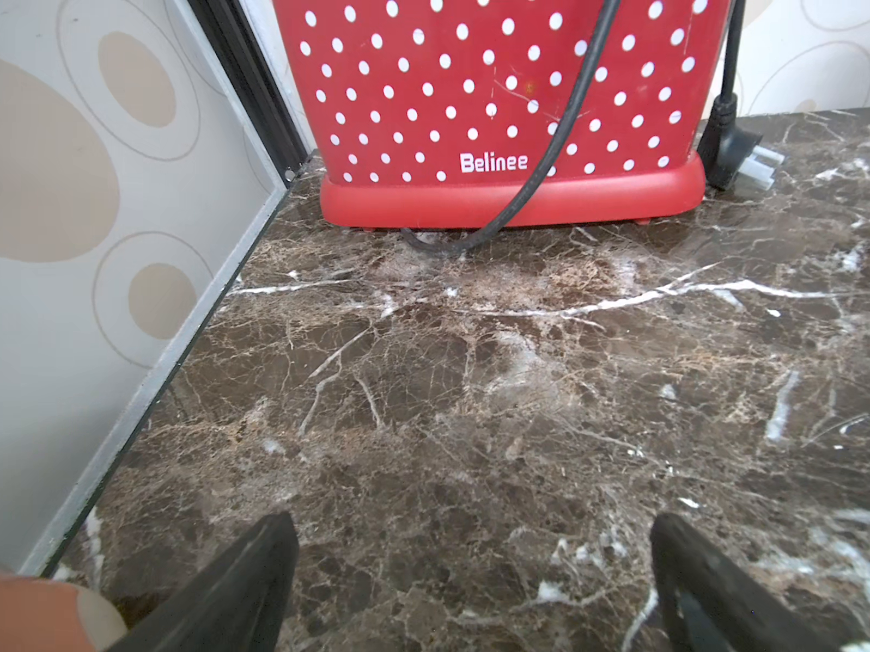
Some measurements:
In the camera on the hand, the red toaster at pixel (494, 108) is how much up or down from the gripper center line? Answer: 97 mm up.
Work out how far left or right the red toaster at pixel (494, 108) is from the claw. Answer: 15 mm right.
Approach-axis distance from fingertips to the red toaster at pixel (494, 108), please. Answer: 181 mm.
